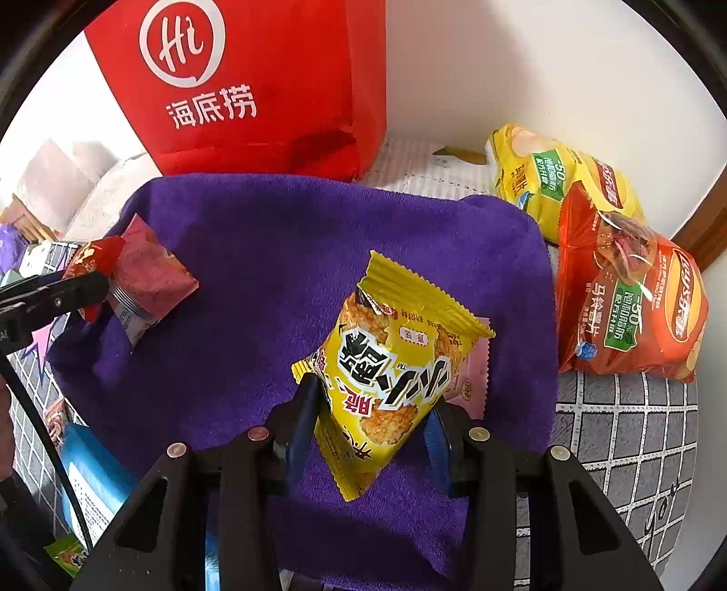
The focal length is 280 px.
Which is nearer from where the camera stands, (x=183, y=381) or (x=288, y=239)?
(x=183, y=381)

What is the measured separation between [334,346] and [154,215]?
0.239 m

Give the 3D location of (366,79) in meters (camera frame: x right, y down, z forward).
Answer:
(-0.002, -0.156, 0.143)

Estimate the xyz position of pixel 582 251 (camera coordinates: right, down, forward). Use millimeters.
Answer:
(124, -33, 125)

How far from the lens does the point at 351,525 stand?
112 millimetres

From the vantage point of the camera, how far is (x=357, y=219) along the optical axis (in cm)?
16.7

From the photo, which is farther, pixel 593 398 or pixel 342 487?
pixel 593 398

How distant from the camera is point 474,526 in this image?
0.042 m

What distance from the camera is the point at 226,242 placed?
0.183 m

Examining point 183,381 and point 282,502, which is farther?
point 183,381

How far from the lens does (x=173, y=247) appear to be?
18.9 cm

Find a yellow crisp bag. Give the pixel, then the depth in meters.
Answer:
(545, 177), 0.150 meters

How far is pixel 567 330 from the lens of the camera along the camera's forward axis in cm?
12.5

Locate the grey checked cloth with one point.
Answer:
(626,418)

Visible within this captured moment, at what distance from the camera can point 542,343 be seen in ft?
0.379

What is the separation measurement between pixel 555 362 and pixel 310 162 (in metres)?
0.201

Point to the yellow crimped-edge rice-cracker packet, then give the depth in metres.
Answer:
[390,377], 0.074 metres

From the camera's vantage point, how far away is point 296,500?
0.386ft

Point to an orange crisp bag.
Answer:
(636, 309)

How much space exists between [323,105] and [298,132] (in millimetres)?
29

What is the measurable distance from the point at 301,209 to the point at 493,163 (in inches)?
6.46
